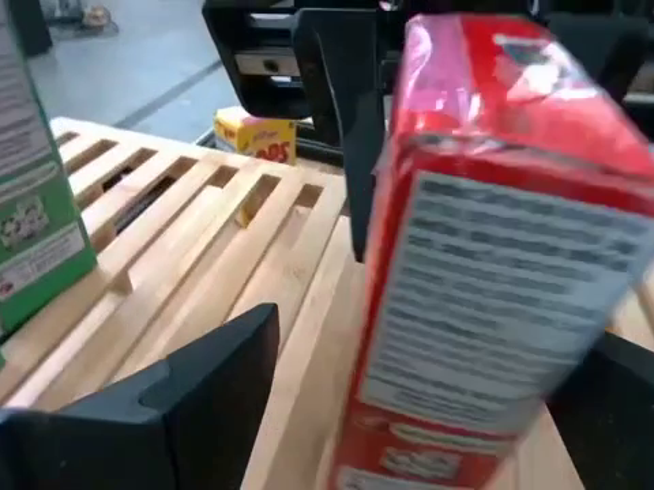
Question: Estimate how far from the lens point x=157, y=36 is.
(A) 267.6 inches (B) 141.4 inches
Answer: (B)

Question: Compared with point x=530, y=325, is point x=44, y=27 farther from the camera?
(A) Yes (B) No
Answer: (A)

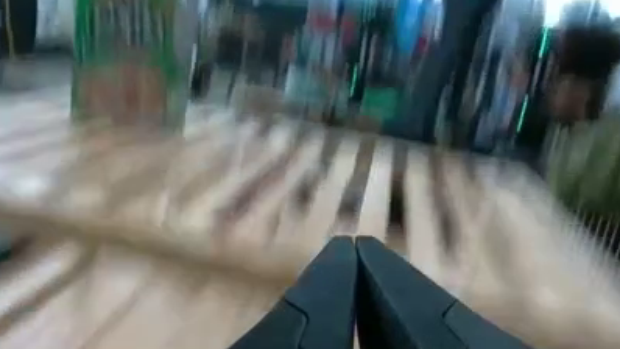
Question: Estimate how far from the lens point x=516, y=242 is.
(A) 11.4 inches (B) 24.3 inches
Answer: (A)

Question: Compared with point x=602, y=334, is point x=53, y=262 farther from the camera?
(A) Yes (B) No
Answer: (A)

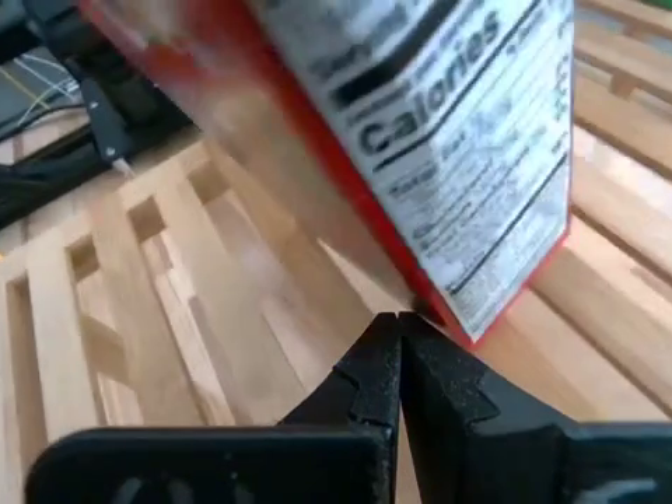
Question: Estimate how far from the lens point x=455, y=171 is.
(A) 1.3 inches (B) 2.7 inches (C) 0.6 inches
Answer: (B)

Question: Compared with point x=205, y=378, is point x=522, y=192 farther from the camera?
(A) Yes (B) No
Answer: (B)

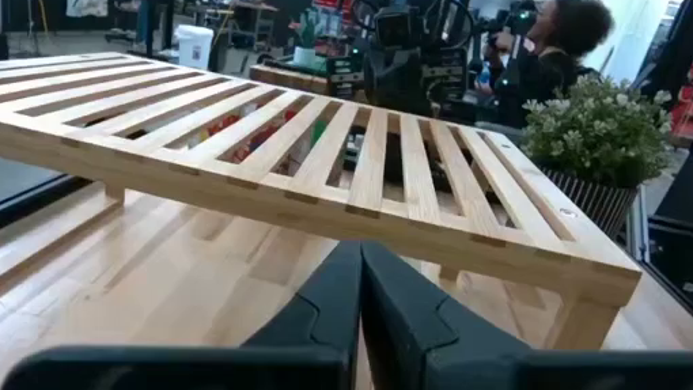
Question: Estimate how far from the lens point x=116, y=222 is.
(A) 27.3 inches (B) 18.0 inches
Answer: (B)

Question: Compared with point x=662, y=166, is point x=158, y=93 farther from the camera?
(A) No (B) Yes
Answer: (A)

